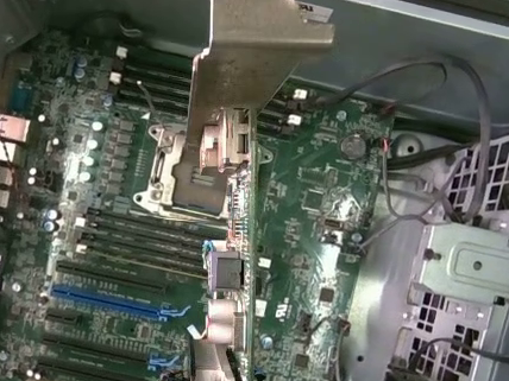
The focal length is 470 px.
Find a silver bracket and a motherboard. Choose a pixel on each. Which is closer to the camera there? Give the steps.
Silver bracket: pixel (261, 37), depth ≈ 8.7 cm
Motherboard: pixel (131, 234), depth ≈ 38.1 cm
Compare the depths: 8.7 < 38.1
Answer: silver bracket
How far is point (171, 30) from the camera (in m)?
0.344
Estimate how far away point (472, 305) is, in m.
0.330
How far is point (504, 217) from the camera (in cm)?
32.0
